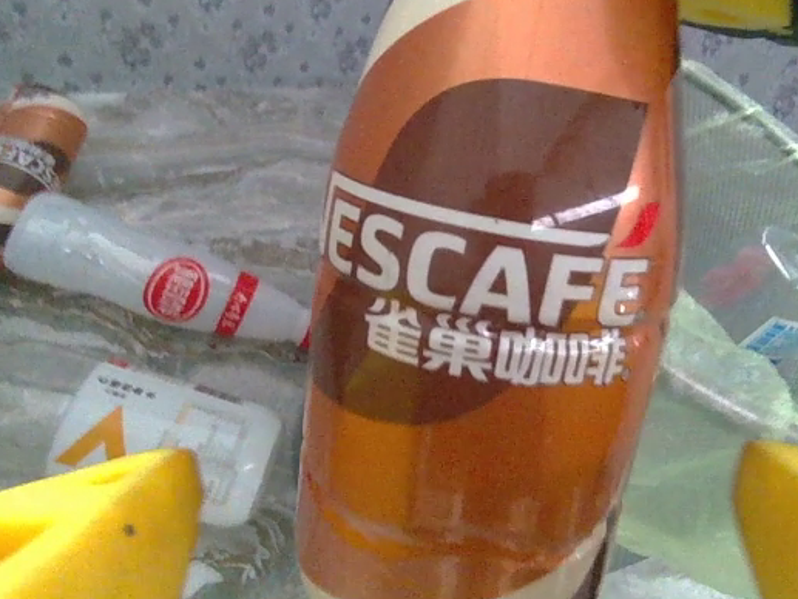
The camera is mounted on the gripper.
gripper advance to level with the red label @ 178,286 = 26.8 cm
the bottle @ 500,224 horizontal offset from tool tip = 0.4 cm to the right
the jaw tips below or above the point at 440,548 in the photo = above
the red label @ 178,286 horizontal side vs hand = left
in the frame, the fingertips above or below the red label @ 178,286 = below
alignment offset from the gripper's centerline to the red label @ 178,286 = 18.2 cm to the left / 11.4 cm down
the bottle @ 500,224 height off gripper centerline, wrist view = 4.3 cm up
